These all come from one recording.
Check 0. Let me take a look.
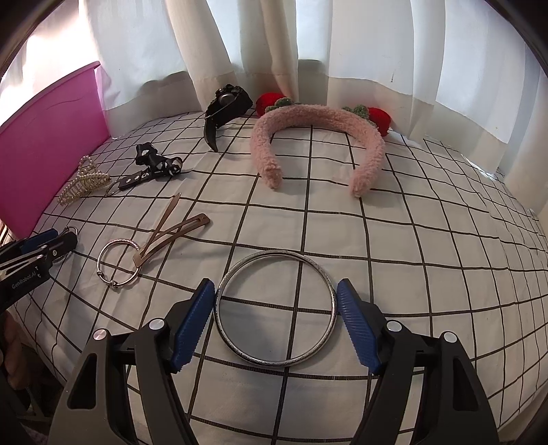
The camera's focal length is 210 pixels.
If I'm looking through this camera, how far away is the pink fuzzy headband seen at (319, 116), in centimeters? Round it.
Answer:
24
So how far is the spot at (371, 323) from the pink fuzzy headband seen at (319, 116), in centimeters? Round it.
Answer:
26
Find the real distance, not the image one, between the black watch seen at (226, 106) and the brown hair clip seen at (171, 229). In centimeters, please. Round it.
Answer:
19
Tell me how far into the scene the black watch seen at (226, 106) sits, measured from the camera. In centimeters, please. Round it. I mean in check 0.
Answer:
24
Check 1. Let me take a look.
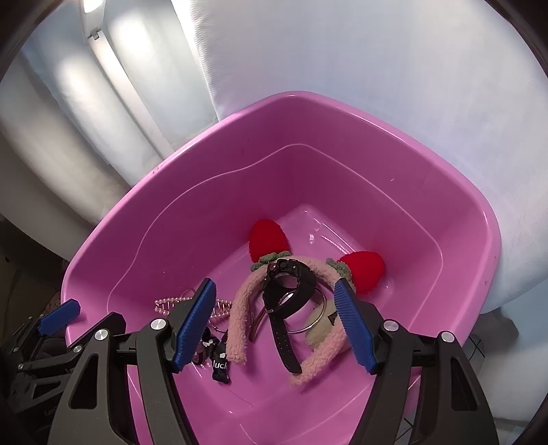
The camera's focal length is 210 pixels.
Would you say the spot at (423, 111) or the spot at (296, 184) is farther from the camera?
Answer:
spot at (296, 184)
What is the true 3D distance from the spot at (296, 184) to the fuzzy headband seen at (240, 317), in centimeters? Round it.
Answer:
19
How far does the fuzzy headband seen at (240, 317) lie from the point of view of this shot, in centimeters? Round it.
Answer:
24
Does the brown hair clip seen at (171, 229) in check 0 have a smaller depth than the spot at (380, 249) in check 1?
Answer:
Yep
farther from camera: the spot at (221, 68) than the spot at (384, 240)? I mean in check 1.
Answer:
Nope
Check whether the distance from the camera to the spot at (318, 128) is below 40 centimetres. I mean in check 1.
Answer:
Yep
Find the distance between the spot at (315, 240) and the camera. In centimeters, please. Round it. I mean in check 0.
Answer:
15
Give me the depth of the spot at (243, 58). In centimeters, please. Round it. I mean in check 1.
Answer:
14
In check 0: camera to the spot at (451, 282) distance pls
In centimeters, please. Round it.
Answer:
12
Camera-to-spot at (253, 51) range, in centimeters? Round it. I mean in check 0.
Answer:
22
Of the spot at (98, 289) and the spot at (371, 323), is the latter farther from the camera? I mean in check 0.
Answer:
Nope
